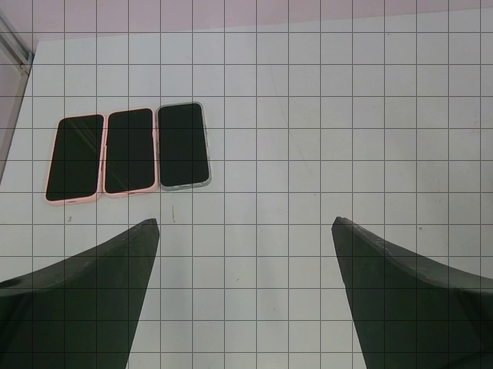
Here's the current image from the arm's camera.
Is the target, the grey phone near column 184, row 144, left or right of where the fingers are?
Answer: Left
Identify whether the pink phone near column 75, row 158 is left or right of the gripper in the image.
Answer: Left
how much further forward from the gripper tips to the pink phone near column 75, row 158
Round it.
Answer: 23cm
